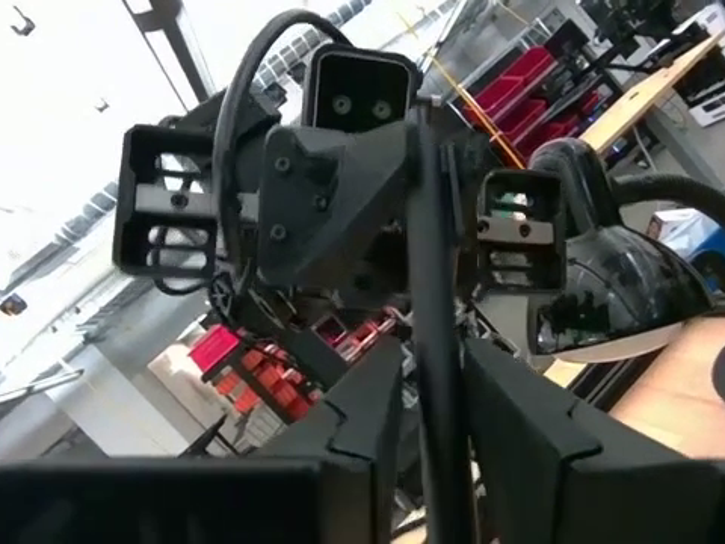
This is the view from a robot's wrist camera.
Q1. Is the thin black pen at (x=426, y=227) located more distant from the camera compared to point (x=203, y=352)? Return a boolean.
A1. false

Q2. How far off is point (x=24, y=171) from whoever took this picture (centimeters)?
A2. 329.1 centimeters

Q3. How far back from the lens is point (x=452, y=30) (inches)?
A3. 186.9 inches

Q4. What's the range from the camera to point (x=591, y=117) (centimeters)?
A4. 446.6 centimeters

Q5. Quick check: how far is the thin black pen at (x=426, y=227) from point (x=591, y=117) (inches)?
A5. 198.8 inches

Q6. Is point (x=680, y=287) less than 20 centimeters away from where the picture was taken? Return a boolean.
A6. false

